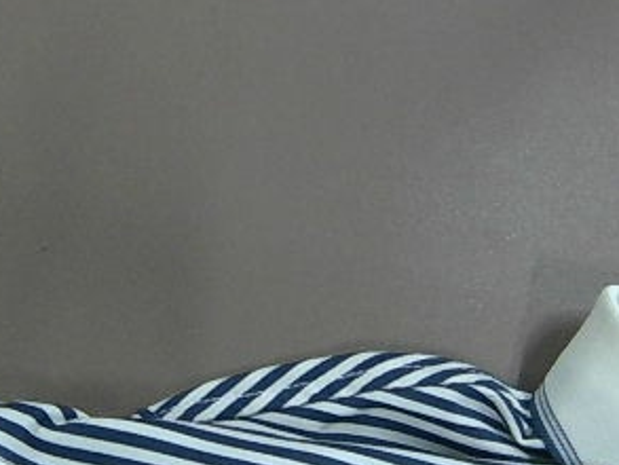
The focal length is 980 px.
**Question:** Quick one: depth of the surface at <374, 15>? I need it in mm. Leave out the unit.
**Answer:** 317

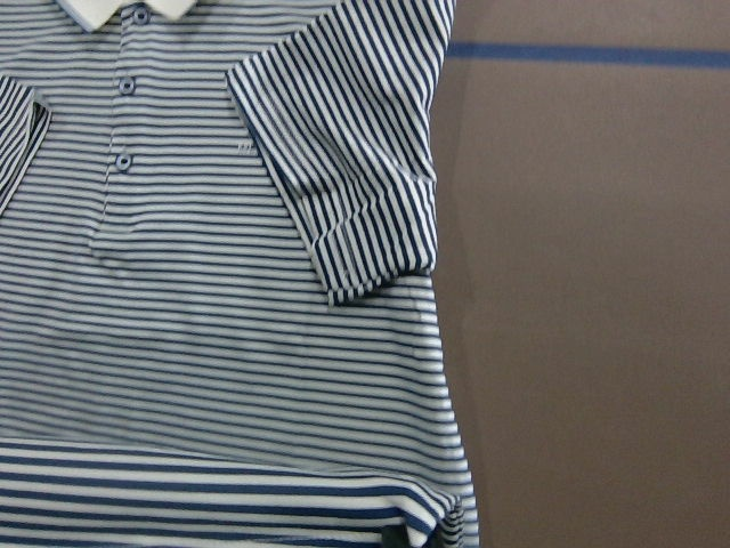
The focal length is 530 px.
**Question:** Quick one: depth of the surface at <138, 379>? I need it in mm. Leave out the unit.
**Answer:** 294

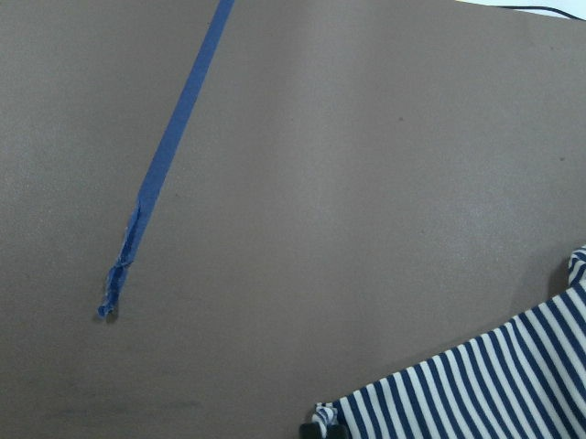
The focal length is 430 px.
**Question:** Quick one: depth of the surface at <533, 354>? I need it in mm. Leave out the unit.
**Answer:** 183

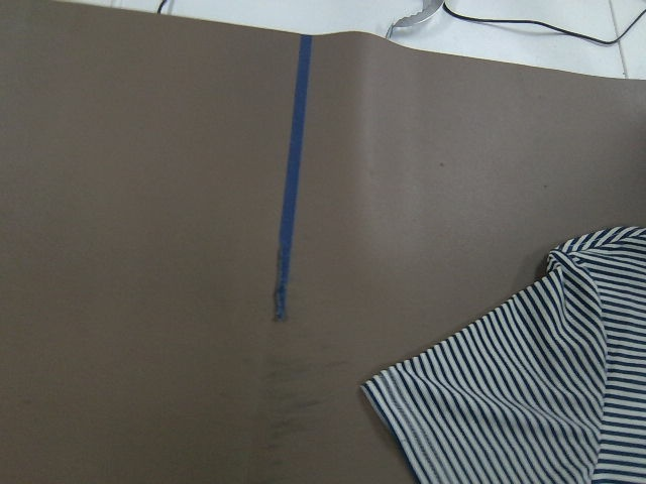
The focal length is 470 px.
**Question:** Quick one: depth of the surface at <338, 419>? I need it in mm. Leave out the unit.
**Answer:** 307

